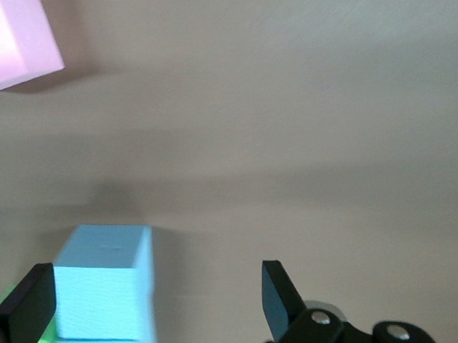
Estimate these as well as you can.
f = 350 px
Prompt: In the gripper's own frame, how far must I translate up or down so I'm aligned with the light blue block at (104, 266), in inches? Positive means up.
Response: -1.2

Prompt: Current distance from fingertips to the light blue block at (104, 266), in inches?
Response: 3.2

